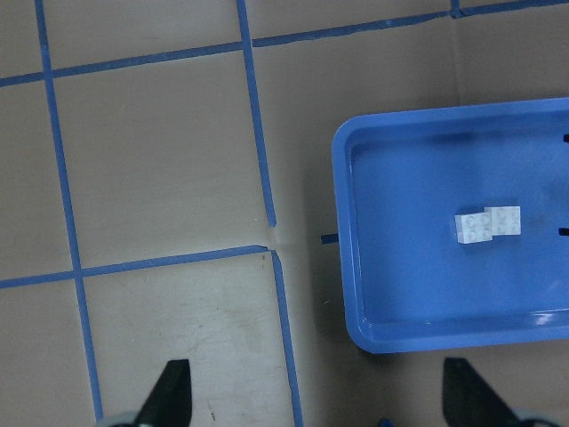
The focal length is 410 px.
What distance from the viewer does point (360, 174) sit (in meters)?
0.485

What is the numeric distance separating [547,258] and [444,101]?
21.9 centimetres

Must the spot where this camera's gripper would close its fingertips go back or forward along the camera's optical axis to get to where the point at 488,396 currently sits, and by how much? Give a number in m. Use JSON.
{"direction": "back", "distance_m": 0.043}

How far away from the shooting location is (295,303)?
49.3 cm

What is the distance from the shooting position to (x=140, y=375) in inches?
19.71

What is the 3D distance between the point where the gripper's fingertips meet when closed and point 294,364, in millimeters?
357

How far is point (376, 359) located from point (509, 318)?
0.162 m

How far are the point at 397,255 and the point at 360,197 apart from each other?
8.1 centimetres

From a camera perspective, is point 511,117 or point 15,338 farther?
point 15,338

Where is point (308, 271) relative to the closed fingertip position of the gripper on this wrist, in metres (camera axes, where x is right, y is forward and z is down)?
(0.013, 0.331, 0.010)

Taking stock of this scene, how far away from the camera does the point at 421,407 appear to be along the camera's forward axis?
1.616 ft

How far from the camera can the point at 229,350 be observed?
1.630 ft

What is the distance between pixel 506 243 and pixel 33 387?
0.597 m

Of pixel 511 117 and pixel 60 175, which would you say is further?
pixel 60 175

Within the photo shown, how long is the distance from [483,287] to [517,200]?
11.0cm

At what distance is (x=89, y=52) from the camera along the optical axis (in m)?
0.491

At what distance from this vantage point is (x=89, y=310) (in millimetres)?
500

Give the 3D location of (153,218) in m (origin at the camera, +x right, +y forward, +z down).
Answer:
(-0.160, 0.495, 0.004)

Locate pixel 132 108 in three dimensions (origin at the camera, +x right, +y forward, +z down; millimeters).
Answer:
(-183, 492, -127)

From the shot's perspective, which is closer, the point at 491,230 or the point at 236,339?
the point at 491,230

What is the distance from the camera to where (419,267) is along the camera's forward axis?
487 millimetres

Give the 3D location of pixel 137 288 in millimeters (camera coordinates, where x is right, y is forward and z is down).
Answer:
(-180, 498, 89)

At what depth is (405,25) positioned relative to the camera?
481 millimetres

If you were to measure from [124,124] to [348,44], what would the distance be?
0.280 metres

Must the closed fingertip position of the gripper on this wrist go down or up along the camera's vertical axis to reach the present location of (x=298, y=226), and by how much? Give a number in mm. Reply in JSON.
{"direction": "up", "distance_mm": 44}
